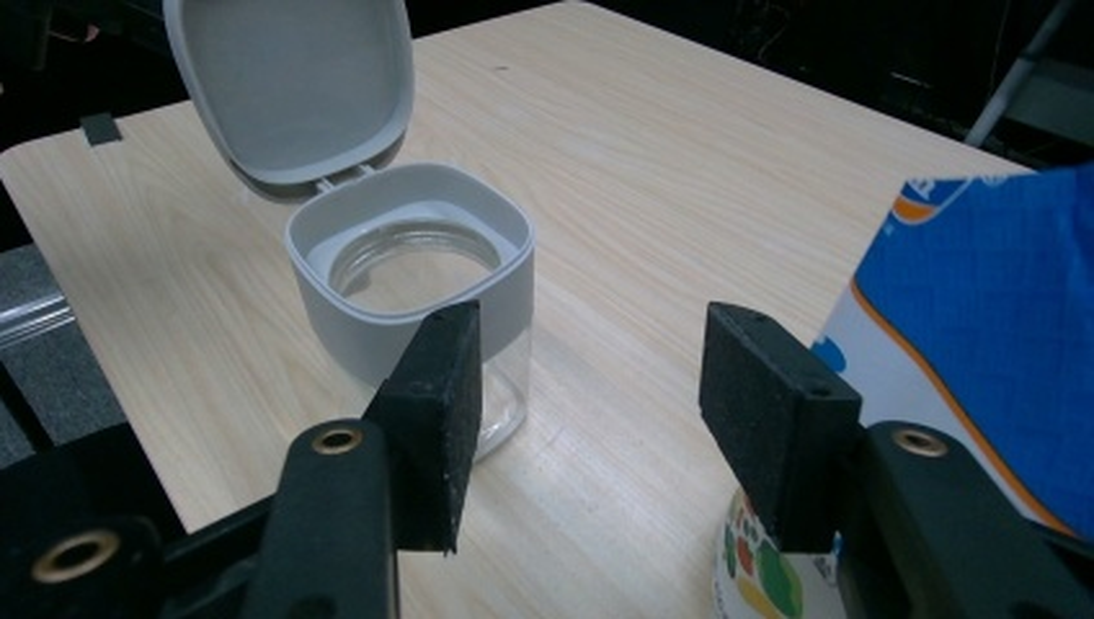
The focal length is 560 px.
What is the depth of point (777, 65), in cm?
185.9
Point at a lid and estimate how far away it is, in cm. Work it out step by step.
Position in the image: (295, 68)
Opposite edges: (192, 99), (411, 99)
Size in pixels = 411 - 192 = 219 px
True size ~ 7.6 cm
Distance = focal length * true size / size in pixels = 560 * 7.6 / 219 = 19.4 cm
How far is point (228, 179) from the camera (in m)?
0.380
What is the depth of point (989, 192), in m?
0.102
